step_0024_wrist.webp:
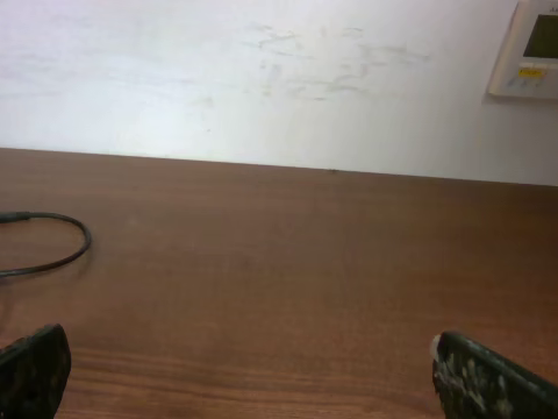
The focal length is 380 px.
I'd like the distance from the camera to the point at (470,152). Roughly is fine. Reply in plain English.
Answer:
The depth of the point at (470,152) is 63 centimetres.
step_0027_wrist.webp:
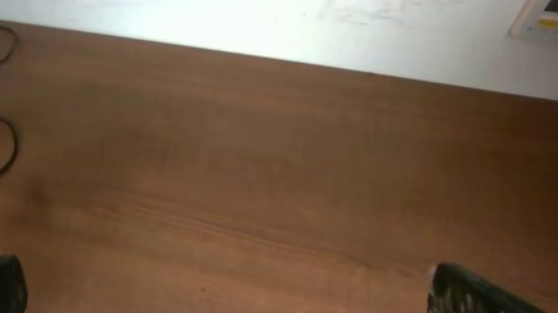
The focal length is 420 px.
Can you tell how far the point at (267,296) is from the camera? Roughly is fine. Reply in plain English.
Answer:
The estimated depth of the point at (267,296) from the camera is 59 centimetres.
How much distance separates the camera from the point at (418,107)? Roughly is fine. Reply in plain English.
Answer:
The point at (418,107) is at a depth of 83 centimetres.
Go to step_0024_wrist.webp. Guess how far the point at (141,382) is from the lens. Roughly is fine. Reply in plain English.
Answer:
The point at (141,382) lies at roughly 26 centimetres from the camera.
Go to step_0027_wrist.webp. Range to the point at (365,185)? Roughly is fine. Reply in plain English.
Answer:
The range from the camera to the point at (365,185) is 71 centimetres.
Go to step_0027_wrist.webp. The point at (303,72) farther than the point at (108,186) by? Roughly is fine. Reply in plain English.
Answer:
Along the optical axis, the point at (303,72) lies beyond the point at (108,186) by 20 centimetres.
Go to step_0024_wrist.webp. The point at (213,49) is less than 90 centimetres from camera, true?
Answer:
Yep.
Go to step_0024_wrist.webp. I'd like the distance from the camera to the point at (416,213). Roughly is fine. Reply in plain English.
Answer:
In camera coordinates, the point at (416,213) has a depth of 53 centimetres.
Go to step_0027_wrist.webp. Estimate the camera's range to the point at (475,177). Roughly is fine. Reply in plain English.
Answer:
The range from the camera to the point at (475,177) is 75 centimetres.
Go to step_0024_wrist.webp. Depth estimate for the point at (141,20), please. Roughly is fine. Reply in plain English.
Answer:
The z-distance from the camera to the point at (141,20) is 51 centimetres.
